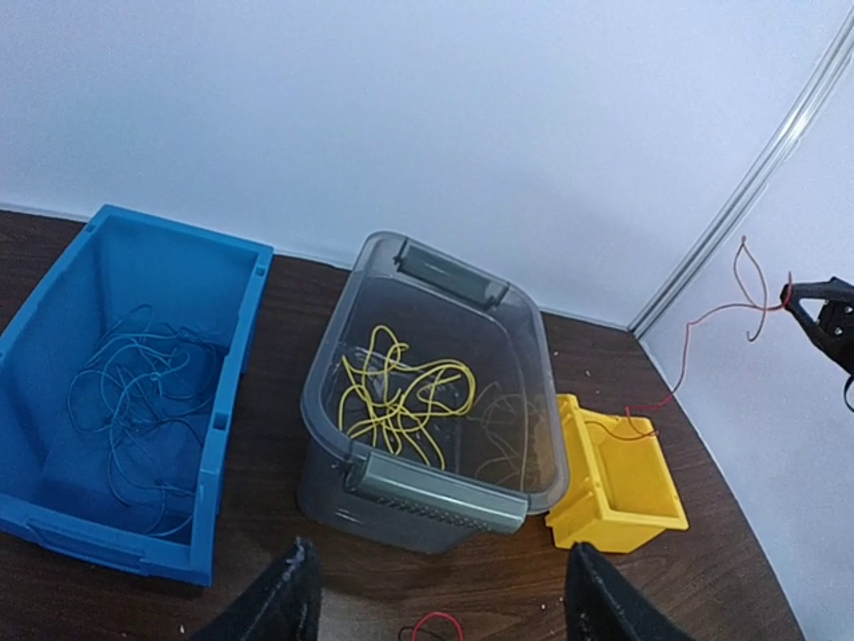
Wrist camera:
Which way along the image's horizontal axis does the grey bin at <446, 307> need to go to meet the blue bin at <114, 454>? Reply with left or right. left
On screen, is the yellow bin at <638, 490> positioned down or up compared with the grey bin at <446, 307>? down
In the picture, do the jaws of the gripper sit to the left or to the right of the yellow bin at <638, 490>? left
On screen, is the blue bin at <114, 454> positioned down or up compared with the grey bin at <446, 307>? down
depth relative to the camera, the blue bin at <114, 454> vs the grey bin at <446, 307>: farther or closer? closer
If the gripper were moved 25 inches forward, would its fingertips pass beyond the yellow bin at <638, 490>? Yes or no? yes
